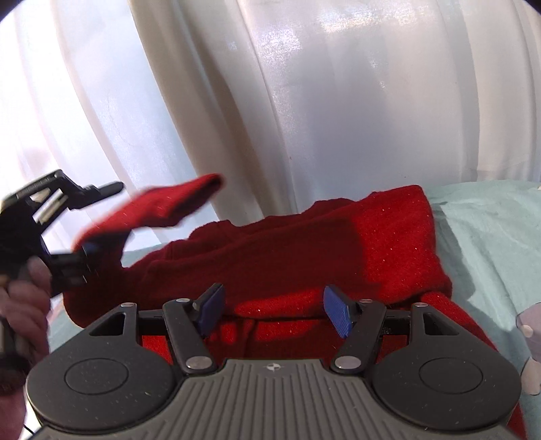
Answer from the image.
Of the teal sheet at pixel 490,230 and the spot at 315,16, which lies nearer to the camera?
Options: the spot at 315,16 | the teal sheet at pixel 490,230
the teal sheet at pixel 490,230
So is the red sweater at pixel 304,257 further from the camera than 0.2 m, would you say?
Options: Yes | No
Yes
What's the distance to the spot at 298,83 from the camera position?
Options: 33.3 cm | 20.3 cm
33.3 cm
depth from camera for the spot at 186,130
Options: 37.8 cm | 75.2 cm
37.8 cm
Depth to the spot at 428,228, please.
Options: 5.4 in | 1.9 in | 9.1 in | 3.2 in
9.1 in
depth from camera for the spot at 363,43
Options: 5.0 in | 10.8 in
10.8 in
